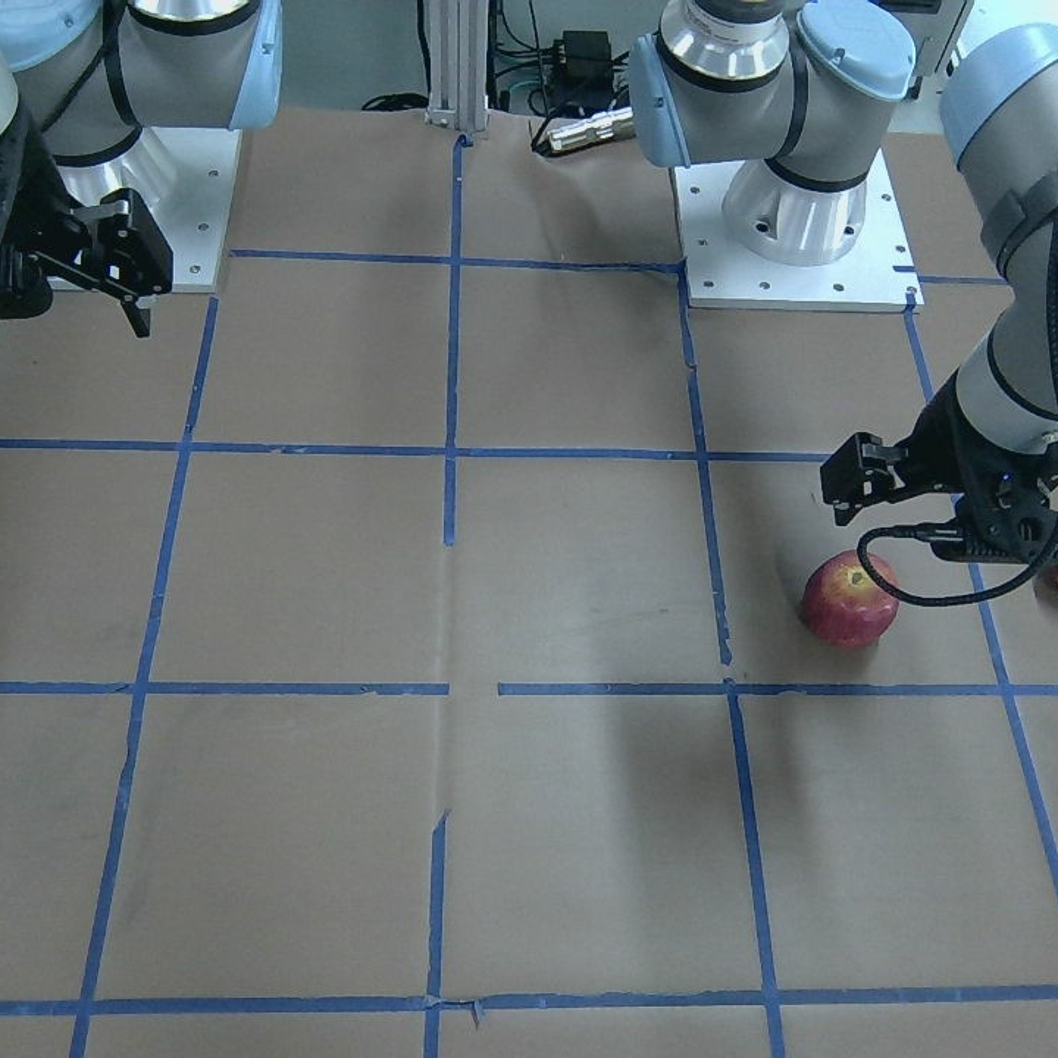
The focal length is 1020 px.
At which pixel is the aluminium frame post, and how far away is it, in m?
(457, 30), 1.090 m
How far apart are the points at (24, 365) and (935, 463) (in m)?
0.838
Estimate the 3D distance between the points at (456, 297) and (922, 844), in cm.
67.6
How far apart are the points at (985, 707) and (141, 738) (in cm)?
69.8
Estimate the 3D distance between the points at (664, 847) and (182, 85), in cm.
78.1
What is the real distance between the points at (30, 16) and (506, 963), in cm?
87.8
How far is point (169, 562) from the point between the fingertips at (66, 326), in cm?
30.7
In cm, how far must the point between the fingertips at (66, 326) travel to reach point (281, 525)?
32.6
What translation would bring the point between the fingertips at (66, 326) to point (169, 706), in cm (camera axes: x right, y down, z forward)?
-0.7, 26.7, 20.1
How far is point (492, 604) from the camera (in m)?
0.896
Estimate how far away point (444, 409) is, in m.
0.992
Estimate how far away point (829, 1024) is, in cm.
74.1
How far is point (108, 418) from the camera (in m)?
0.975
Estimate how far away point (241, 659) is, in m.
0.858
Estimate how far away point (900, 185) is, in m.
1.173
